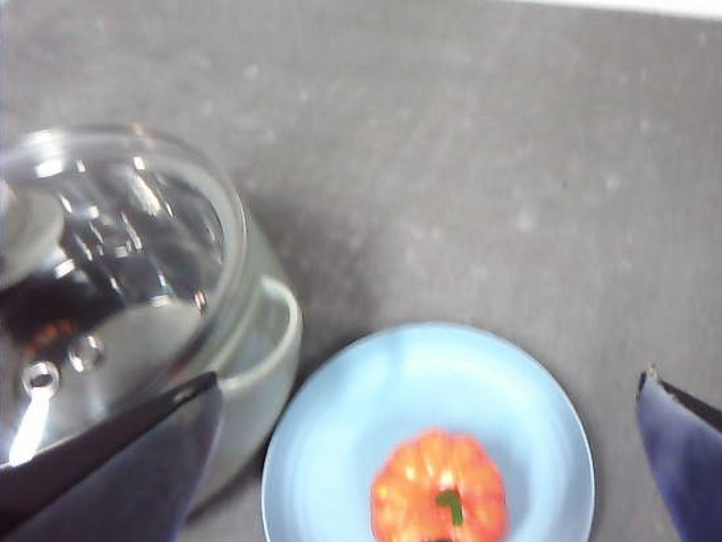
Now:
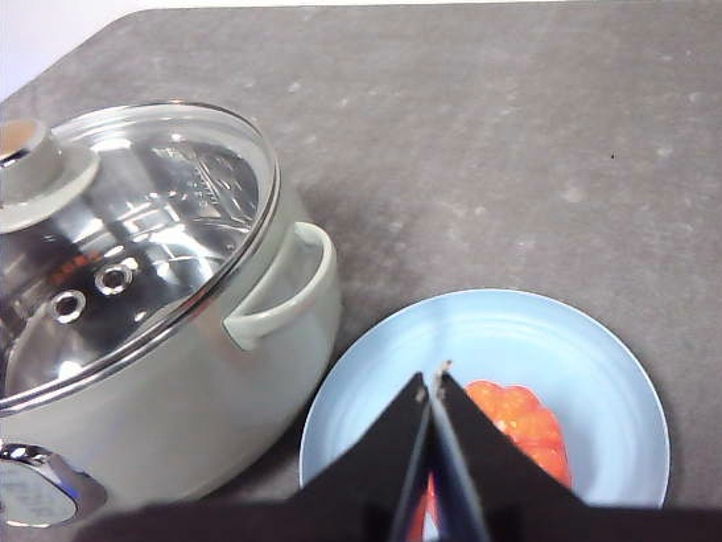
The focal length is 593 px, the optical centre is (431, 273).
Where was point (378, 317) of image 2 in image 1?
[337, 343]
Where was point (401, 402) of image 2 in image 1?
on the gripper
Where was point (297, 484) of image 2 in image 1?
[258, 510]
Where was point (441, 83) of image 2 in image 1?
[403, 85]
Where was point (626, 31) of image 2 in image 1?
[586, 42]
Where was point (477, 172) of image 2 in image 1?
[435, 190]
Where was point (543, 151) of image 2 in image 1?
[500, 172]
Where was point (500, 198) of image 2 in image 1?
[457, 221]
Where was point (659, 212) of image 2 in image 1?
[603, 248]
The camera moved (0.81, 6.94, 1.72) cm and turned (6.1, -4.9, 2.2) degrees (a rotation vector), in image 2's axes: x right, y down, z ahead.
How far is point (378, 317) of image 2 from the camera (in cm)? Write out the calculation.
Match in image 1: (337, 343)
Lens distortion: small
With the camera's turn undone = (337, 343) rotated by (-6.1, 4.9, -2.2) degrees = (391, 410)
Parallax in y = 410 - 317 = 93 px
Pixels from centre = 410 - 273 = 137 px
Depth = (focal length × move down - pixels from centre × move ahead) / parallax = (593 × 6.94 - 137 × 1.72) / 93 = (4115.42 - 235.64) / 93 = 3879.78 / 93 = 41.7 cm
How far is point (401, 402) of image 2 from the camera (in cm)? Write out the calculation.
Match in image 1: it moves with the camera, so can't triangulate
Depth by eye ≈ 11.1 cm
